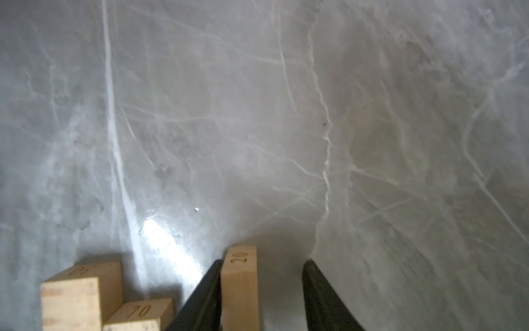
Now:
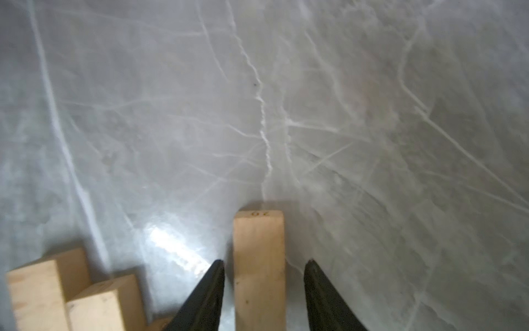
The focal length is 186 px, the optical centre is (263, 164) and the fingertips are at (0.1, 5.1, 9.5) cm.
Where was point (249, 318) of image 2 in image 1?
out of view
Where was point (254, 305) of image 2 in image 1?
out of view
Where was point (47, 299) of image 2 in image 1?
[83, 319]
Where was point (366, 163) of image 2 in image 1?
[420, 220]
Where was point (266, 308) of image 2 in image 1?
out of view
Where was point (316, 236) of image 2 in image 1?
[363, 286]
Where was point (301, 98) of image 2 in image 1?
[367, 146]
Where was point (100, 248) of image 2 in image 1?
[139, 265]
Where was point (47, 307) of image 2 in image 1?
[81, 328]
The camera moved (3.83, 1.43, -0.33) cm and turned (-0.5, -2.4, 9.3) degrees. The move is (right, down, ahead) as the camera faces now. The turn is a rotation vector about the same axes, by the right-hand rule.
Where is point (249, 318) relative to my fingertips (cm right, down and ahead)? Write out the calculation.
Match in image 1: out of view, so can't triangulate
Depth ≈ 8.6 cm
Right of the camera ≈ -0.6 cm
Down from the camera ≈ 6.6 cm
Offset = (right, down, depth) − fingertips = (-0.6, 6.6, 8.6) − (0.1, 5.1, 9.5) = (-0.7, 1.5, -0.9) cm
Between the fingers? yes
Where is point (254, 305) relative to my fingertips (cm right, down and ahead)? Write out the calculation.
Match in image 1: out of view, so can't triangulate
Depth ≈ 8.6 cm
Right of the camera ≈ -0.4 cm
Down from the camera ≈ 6.1 cm
Offset = (right, down, depth) − fingertips = (-0.4, 6.1, 8.6) − (0.1, 5.1, 9.5) = (-0.5, 1.0, -0.9) cm
Between the fingers? yes
